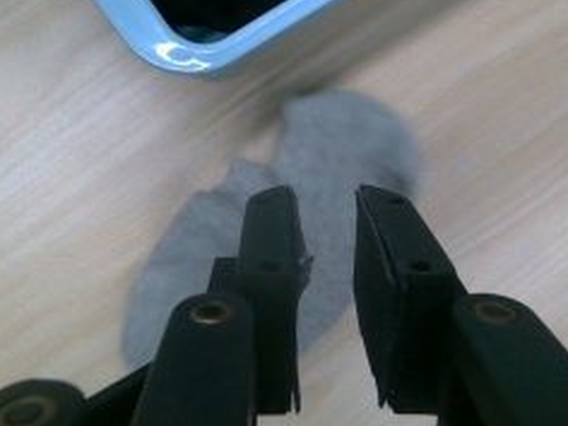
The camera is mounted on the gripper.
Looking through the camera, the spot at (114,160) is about 20.3cm away.
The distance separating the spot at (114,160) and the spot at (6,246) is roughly 5.4cm.
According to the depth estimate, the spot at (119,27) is 12.5cm from the camera.
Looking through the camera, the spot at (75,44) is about 19.7cm away.
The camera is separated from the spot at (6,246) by 20.0cm.
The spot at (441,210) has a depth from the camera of 22.6cm.
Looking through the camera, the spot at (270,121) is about 21.1cm away.
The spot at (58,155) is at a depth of 20.0cm.
